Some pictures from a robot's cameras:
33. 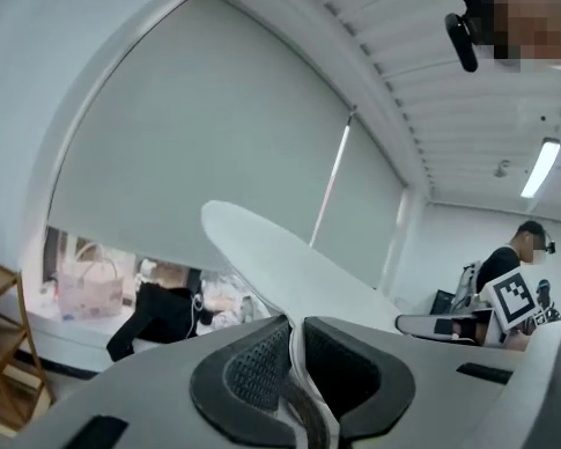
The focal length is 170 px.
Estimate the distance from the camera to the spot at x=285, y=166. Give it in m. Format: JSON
{"value_m": 1.22}

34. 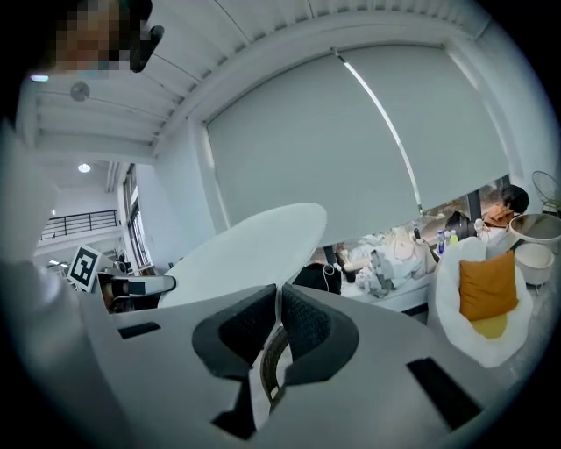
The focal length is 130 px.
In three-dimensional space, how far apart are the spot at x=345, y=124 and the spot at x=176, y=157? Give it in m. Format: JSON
{"value_m": 1.88}

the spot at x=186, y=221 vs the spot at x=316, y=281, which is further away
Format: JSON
{"value": "spot at x=186, y=221"}

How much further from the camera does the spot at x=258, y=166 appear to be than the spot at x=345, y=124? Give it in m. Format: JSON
{"value_m": 0.30}

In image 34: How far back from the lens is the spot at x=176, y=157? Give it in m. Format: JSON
{"value_m": 1.31}

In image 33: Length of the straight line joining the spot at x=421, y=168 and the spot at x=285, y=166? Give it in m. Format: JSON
{"value_m": 2.34}

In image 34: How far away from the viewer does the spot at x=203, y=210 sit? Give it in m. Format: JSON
{"value_m": 1.22}

